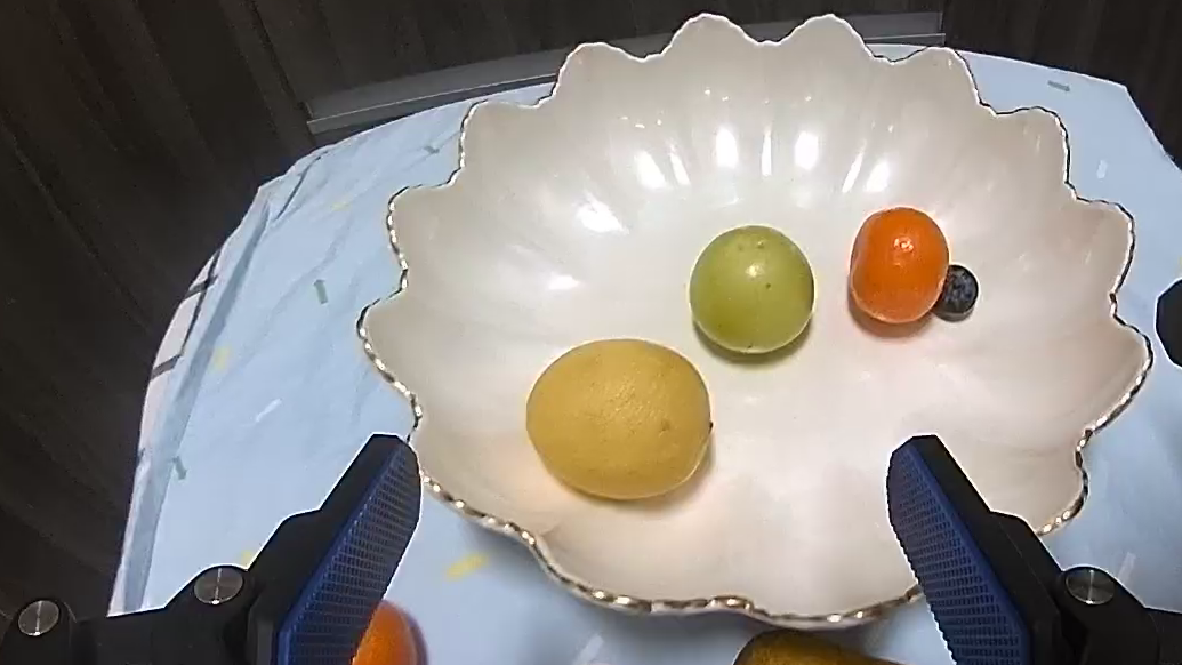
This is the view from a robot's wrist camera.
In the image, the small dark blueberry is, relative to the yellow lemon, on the right.
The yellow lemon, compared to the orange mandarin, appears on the left side in the image.
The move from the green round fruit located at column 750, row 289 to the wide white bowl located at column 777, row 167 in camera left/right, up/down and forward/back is 0.025 m right, 0.055 m up and 0.085 m forward.
